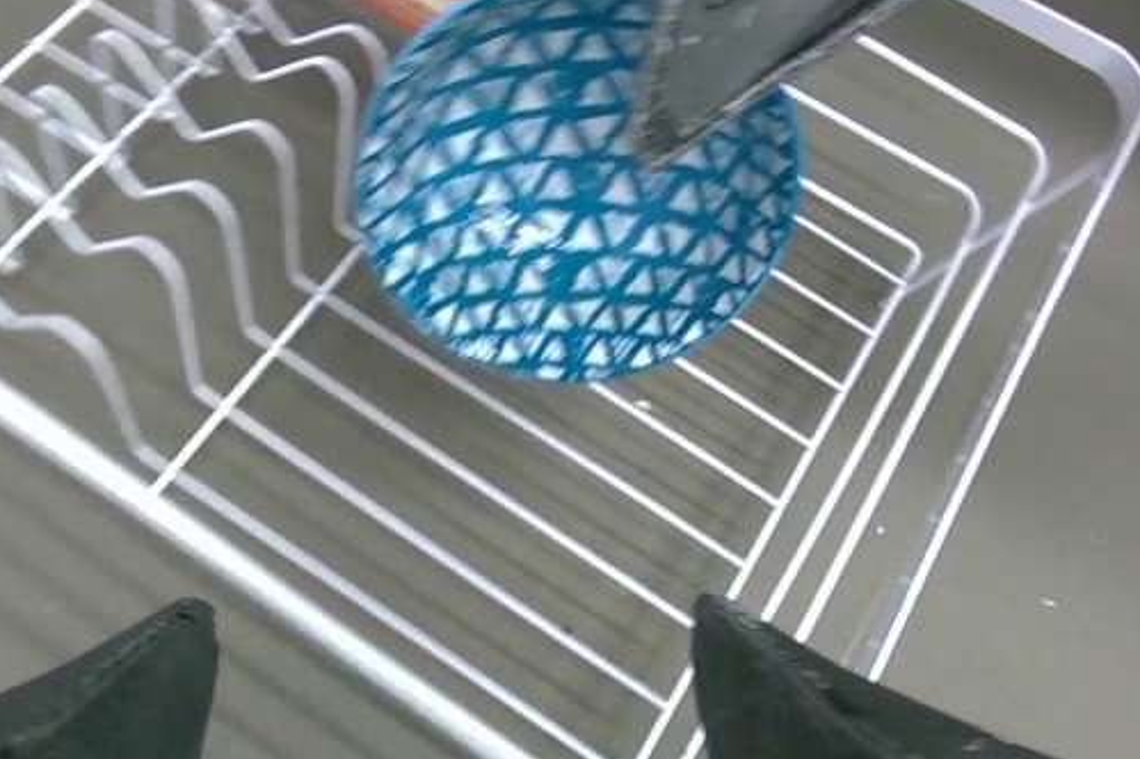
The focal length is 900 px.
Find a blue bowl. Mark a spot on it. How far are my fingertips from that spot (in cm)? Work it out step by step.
Where the fingertips would meet: at (449, 619), depth: about 14.9 cm
Blue bowl: at (519, 234), depth: about 26.4 cm
Ahead = object depth - fingertip depth = 26.4 - 14.9 = 11.5 cm
Right of the fingertips: about 2.2 cm
Down from the fingertips: about -9.9 cm
Total distance = sqrt(ahead^2 + right^2 + down^2) = sqrt(11.5^2 + 2.2^2 + (-9.9)^2) = 15.3 cm
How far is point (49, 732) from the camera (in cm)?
9.0
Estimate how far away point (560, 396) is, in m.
0.360
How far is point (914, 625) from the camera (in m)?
0.347
